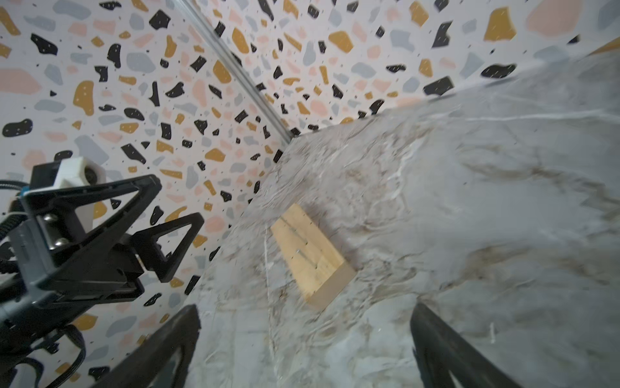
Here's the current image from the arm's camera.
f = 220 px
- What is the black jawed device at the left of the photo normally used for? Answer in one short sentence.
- It is used for gripping and picking up objects.
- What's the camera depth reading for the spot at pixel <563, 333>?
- 7.3 inches
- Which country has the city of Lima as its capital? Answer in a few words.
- Peru
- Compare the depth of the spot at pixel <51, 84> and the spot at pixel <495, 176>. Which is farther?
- The spot at pixel <51, 84>
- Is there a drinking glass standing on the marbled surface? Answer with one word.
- No
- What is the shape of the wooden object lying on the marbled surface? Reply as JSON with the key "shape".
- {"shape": "rectangular block"}
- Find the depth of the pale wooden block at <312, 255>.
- 13.9 inches
